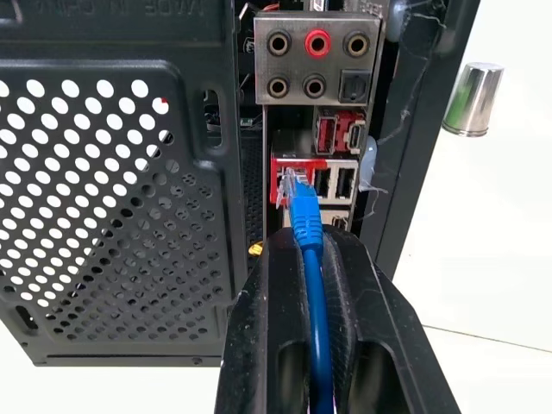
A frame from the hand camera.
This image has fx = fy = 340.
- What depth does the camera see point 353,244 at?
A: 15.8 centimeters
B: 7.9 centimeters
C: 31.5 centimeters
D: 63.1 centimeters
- B: 7.9 centimeters
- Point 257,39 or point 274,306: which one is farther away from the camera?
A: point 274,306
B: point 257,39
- B: point 257,39
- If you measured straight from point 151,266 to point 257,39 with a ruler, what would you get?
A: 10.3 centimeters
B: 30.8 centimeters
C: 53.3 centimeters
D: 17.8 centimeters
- A: 10.3 centimeters
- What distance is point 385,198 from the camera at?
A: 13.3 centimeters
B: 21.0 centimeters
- A: 13.3 centimeters
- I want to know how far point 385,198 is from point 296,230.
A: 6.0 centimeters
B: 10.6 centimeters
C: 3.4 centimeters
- A: 6.0 centimeters
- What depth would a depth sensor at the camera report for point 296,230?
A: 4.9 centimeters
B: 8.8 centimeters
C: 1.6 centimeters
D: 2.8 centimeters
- B: 8.8 centimeters
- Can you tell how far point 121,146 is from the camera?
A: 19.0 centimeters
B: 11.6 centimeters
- B: 11.6 centimeters
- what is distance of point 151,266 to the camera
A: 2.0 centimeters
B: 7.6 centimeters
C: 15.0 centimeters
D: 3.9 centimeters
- C: 15.0 centimeters
